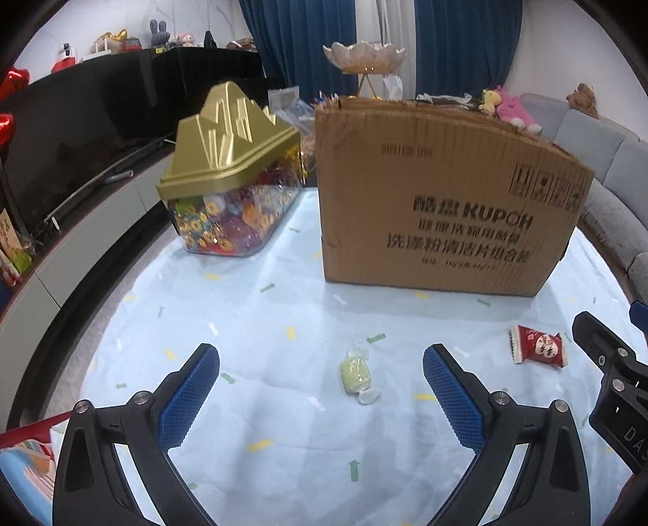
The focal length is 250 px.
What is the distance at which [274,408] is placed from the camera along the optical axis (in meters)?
0.15

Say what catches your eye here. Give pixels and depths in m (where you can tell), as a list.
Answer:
- pale green wrapped candy [357,374]: 0.157 m
- black TV cabinet [81,134]
- gold lid [233,178]: 0.206 m

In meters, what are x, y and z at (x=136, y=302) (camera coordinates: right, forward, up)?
(-0.209, 0.224, -0.032)

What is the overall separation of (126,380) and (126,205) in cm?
107.7

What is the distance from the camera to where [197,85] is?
48.02 inches

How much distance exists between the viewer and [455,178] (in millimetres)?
138

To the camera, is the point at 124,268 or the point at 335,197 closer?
the point at 335,197

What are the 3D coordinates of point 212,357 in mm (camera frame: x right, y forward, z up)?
(-48, 98, -36)

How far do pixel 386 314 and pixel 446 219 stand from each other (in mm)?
91

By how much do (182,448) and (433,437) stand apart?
0.558ft

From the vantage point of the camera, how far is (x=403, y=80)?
1808 millimetres

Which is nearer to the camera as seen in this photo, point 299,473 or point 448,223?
point 299,473

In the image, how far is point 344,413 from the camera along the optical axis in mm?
144

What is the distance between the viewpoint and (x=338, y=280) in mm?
226

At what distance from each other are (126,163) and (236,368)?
1.49m

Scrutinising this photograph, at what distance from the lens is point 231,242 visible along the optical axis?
0.847 ft

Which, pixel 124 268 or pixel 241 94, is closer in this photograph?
pixel 241 94

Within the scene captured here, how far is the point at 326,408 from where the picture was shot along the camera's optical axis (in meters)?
0.15
